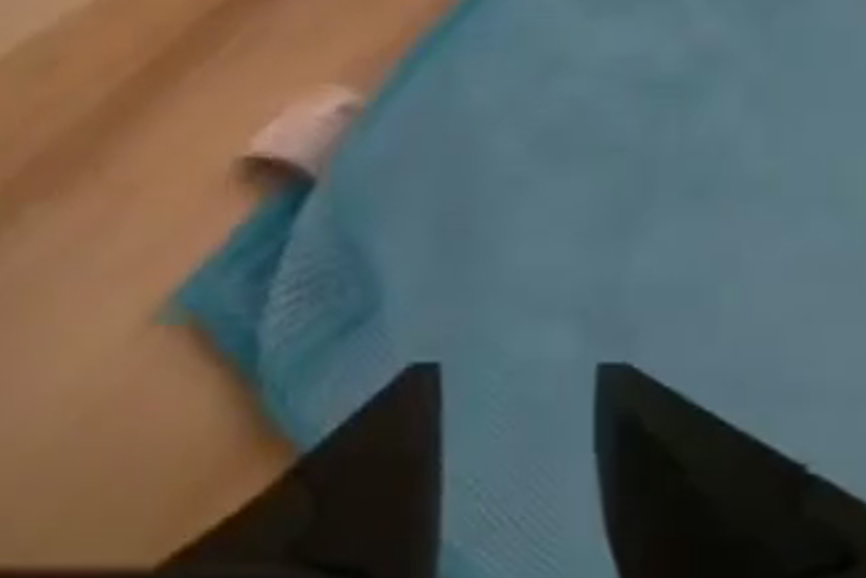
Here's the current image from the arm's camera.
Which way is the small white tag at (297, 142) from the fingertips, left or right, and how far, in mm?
left 41
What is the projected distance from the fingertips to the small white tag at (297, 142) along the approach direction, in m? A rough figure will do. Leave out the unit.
0.07
